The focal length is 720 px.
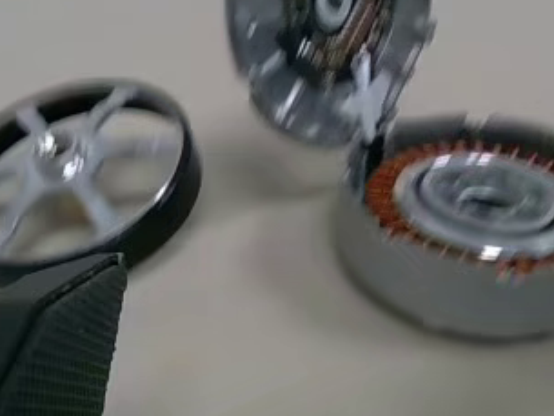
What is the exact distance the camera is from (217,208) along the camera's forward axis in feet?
0.842

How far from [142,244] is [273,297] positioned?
4.3 centimetres

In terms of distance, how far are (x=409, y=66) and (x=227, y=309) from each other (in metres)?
0.110

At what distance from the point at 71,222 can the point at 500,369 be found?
14.2cm

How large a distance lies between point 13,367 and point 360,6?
0.199m

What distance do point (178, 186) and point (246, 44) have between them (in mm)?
49

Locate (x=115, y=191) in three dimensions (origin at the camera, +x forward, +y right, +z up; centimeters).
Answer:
(24.8, -5.6, 0.6)

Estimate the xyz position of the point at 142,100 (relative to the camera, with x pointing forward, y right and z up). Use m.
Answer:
(0.256, -0.048, 0.038)

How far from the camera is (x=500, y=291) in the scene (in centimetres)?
19.3

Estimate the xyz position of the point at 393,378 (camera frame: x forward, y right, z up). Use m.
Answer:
(0.191, 0.031, -0.046)

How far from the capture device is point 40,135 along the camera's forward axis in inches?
9.46

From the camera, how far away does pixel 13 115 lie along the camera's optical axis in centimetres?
25.2

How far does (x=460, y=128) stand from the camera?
26.0 cm

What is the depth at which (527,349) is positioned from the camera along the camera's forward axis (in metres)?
0.200

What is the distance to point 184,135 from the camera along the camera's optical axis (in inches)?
9.36

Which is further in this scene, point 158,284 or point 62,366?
point 158,284

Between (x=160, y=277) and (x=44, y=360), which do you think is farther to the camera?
(x=160, y=277)

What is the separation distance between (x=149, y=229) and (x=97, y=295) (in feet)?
0.428

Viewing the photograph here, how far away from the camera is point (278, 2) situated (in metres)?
0.217

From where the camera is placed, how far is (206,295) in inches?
8.60

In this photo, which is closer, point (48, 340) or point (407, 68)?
point (48, 340)
